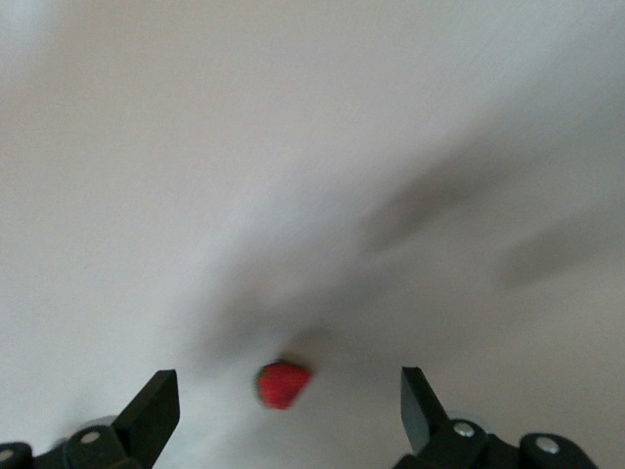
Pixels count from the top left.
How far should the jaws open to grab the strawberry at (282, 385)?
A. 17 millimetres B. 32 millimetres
B
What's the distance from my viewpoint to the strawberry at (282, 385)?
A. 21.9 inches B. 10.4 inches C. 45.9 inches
B
